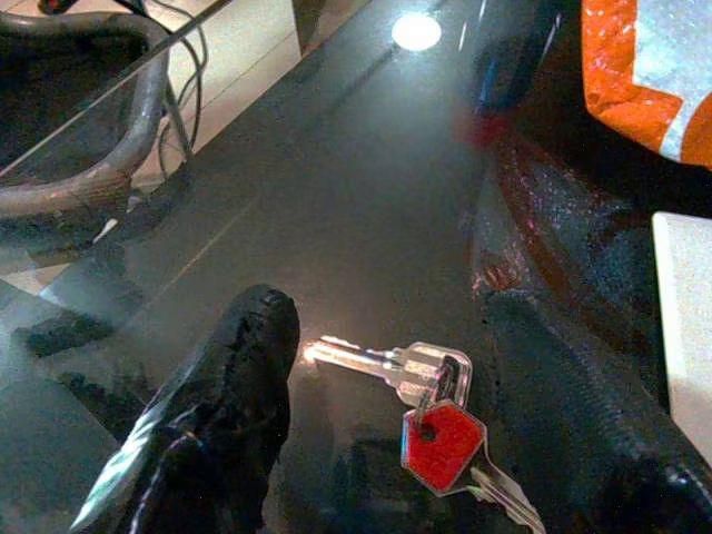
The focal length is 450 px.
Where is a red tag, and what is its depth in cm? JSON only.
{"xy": [438, 450], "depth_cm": 11.6}
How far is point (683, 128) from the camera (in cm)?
13.6
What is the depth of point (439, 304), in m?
0.15
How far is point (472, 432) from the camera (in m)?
0.12
